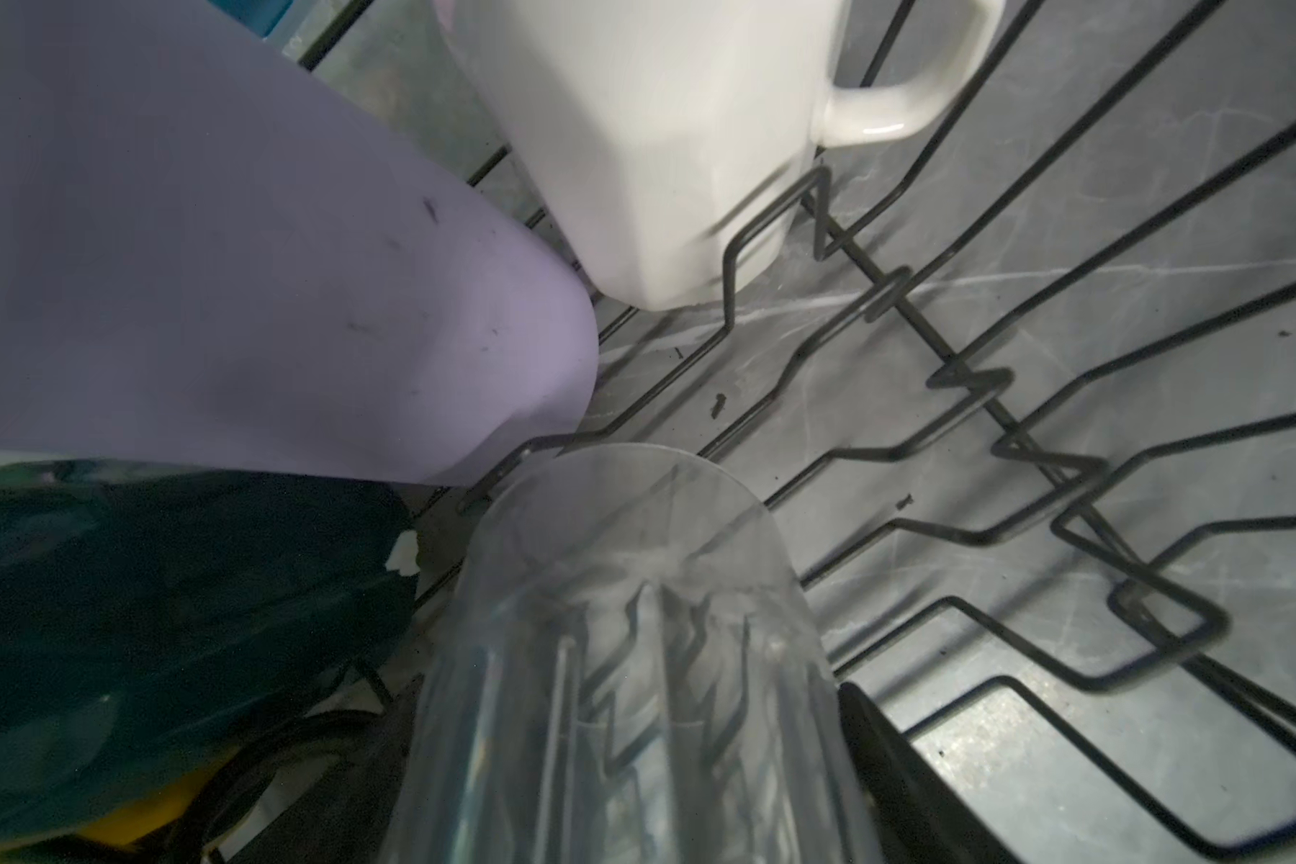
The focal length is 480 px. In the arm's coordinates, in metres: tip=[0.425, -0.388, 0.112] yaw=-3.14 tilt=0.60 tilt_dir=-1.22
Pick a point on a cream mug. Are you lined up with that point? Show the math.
Cream mug: at (647, 135)
Spot straight below the gripper: (686, 605)
Offset right in the picture ≈ 0.007 m (measured in the arm's xy plane; from this camera angle, the point appears left of the landing spot)
Offset up in the picture ≈ 0.096 m
Picture right, in the arm's axes = (cos(yaw), sin(yaw)) = (cos(-3.14), sin(-3.14)) = (-1.000, -0.002)
Picture up, in the arm's axes = (-sin(yaw), cos(yaw)) = (0.002, -1.000)
Move = offset right · picture right + offset up · picture up = 0.007 · (-1.000, -0.002) + 0.096 · (0.002, -1.000) = (-0.007, -0.096) m
New position = tip + move = (0.425, -0.388) + (-0.007, -0.096) = (0.418, -0.484) m
Length of the move = √((-0.007)² + (-0.096)²) = 0.096 m
Lined up (within 0.02 m)? 0.096 ≥ 0.02, so no
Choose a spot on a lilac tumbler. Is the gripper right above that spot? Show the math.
Lilac tumbler: at (235, 261)
Spot straight below the gripper: (686, 605)
Offset right in the picture ≈ -0.041 m
Offset up in the picture ≈ 0.068 m
Picture right, in the arm's axes = (cos(yaw), sin(yaw)) = (cos(-3.14), sin(-3.14)) = (-1.000, -0.002)
Picture up, in the arm's axes = (-sin(yaw), cos(yaw)) = (0.002, -1.000)
Move = offset right · picture right + offset up · picture up = -0.041 · (-1.000, -0.002) + 0.068 · (0.002, -1.000) = (0.041, -0.068) m
New position = tip + move = (0.425, -0.388) + (0.041, -0.068) = (0.466, -0.456) m
Length of the move = √(0.041² + (-0.068)²) = 0.079 m
Lined up (within 0.02 m)? 0.079 ≥ 0.02, so no
